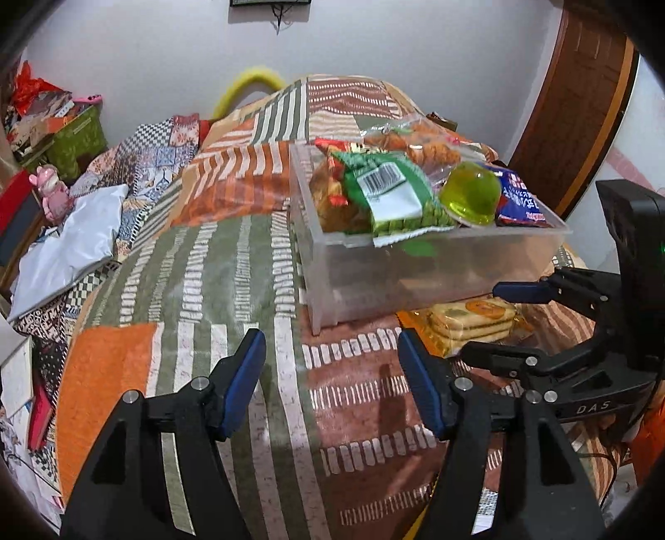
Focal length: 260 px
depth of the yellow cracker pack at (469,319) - 14.7 centimeters.
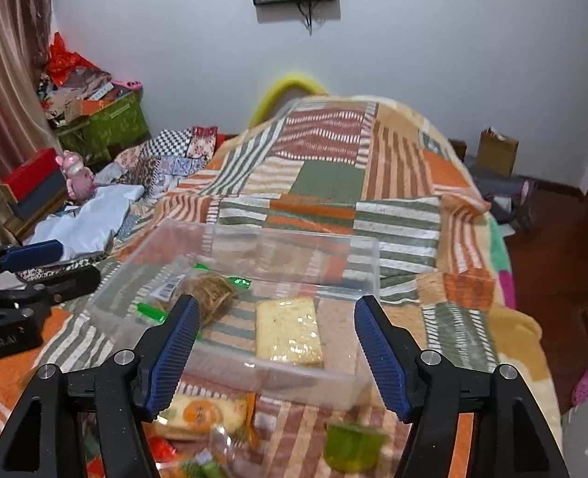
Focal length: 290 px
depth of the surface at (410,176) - 46.0 centimeters.
